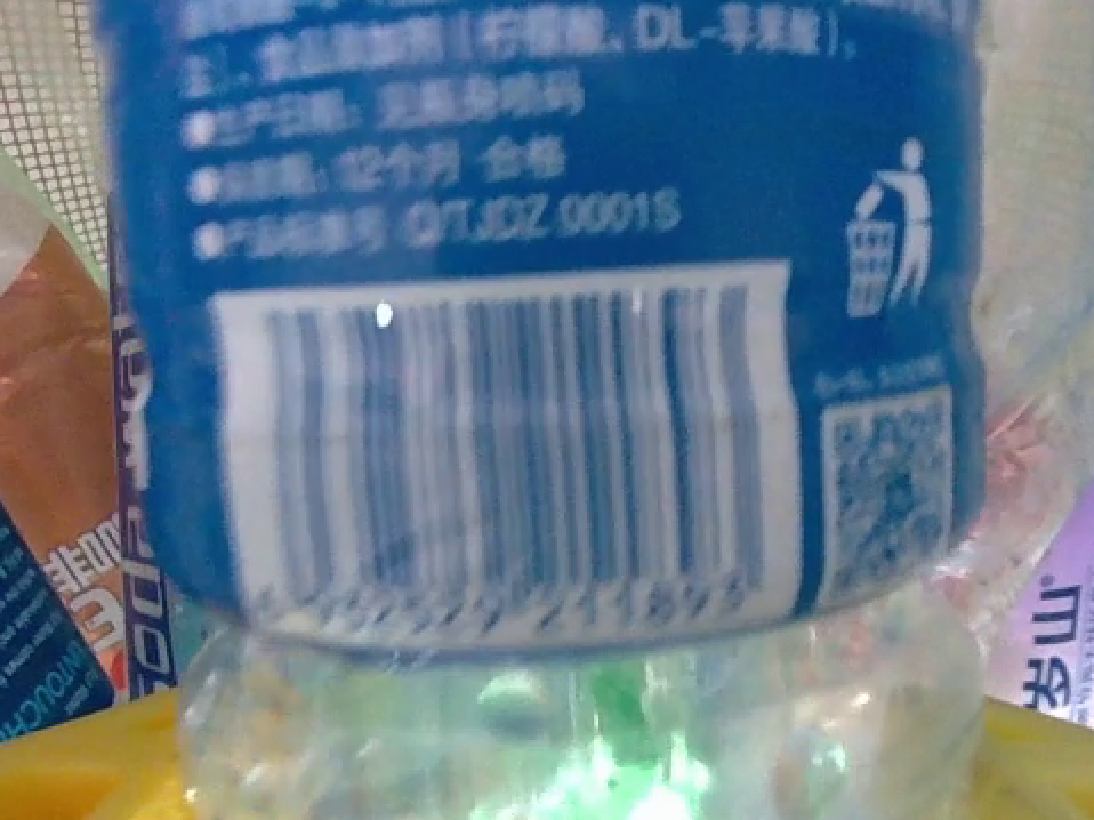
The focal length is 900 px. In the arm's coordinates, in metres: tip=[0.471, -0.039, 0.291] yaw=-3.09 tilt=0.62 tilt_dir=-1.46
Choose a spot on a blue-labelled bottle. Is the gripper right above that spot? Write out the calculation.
Blue-labelled bottle: at (547, 174)
Where the gripper would land: (593, 722)
Error right in the picture ≈ -0.002 m
Error up in the picture ≈ 0.043 m
Picture right, in the arm's axes = (cos(yaw), sin(yaw)) = (cos(-3.09), sin(-3.09)) = (-0.999, -0.052)
Picture up, in the arm's axes = (-sin(yaw), cos(yaw)) = (0.052, -0.999)
Move = error right · picture right + error up · picture up = -0.002 · (-0.999, -0.052) + 0.043 · (0.052, -0.999) = (0.004, -0.043) m
Goal = tip + move = (0.471, -0.039) + (0.004, -0.043) = (0.475, -0.082) m
Distance to move = √(0.004² + (-0.043)²) = 0.043 m
Lined up (within 0.02 m)? 0.043 ≥ 0.02, so no
